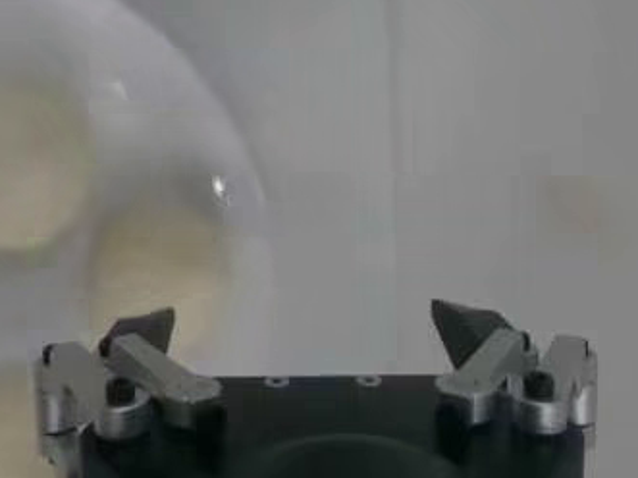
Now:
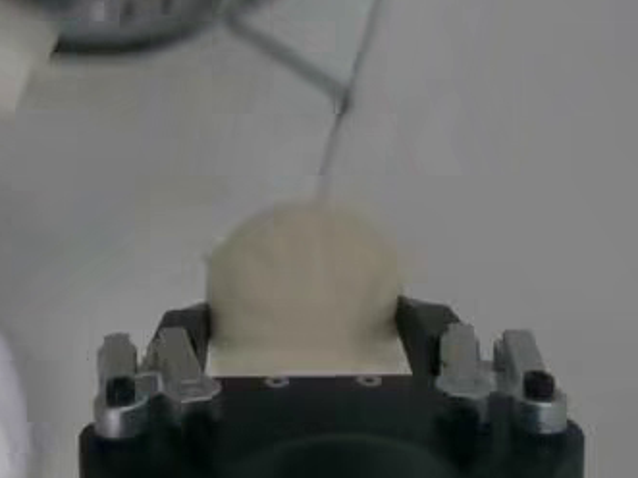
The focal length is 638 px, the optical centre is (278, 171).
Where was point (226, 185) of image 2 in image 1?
out of view
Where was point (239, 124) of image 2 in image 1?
out of view
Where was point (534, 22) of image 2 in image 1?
out of view
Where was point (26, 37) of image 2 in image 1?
out of view
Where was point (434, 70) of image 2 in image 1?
out of view
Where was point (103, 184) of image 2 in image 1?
out of view
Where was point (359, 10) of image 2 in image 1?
out of view
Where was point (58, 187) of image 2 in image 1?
out of view
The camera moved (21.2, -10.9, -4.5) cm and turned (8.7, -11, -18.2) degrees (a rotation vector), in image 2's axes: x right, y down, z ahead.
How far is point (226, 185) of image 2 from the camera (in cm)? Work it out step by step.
Match in image 1: out of view, so can't triangulate
Depth by eye: about 53.9 cm
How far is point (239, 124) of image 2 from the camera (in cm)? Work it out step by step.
Match in image 1: out of view, so can't triangulate
Depth by eye: about 54.8 cm
